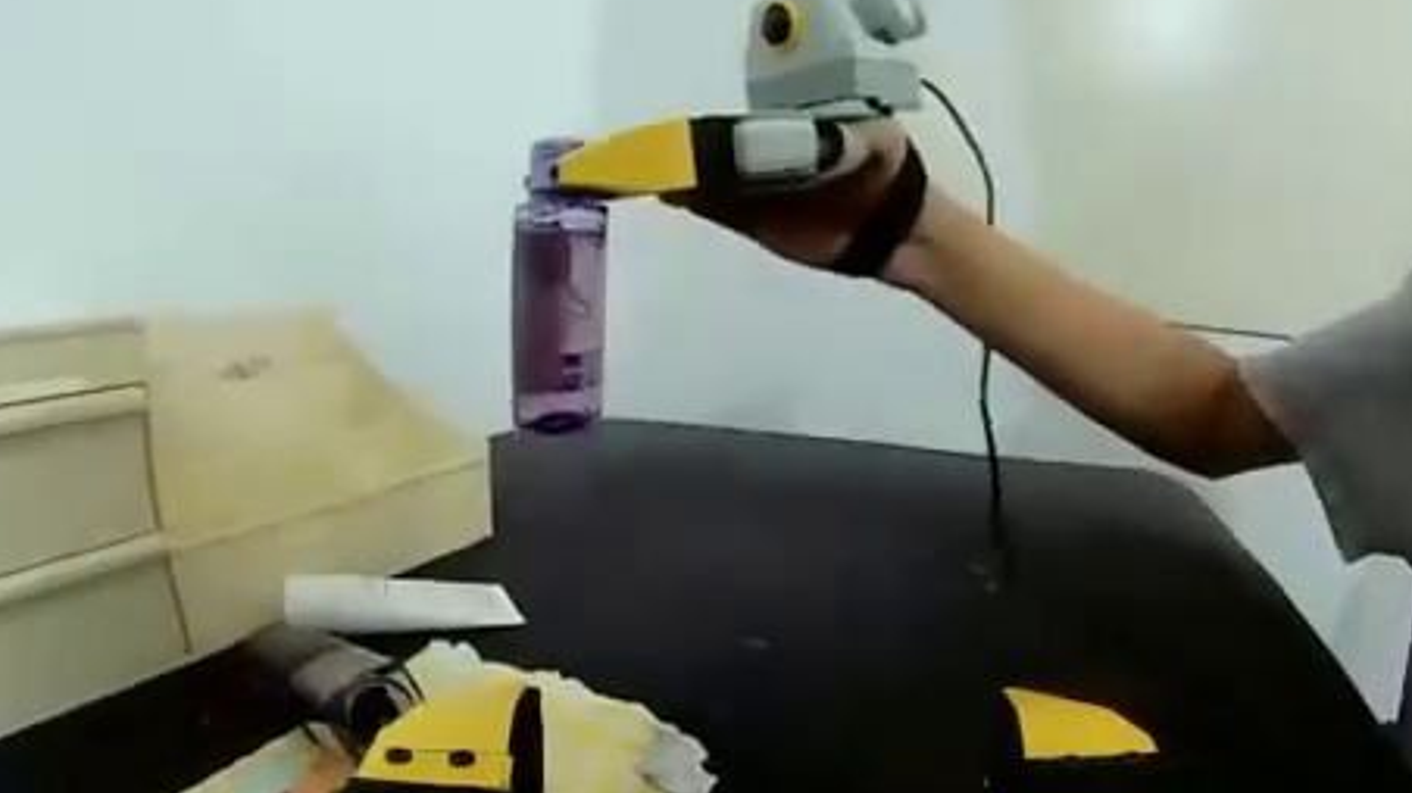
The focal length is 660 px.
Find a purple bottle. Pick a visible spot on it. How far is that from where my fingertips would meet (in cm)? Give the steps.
Where the fingertips would meet: pixel (734, 654), depth ≈ 12.4 cm
Purple bottle: pixel (557, 229), depth ≈ 22.5 cm
Ahead = object depth - fingertip depth = 22.5 - 12.4 = 10.1 cm
Right of the fingertips ≈ -6.5 cm
Down from the fingertips ≈ -11.1 cm
Distance = sqrt(ahead^2 + right^2 + down^2) = sqrt(10.1^2 + (-6.5)^2 + (-11.1)^2) = 16.4 cm
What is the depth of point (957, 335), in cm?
66.2
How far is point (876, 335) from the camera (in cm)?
69.2
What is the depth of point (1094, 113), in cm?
57.6
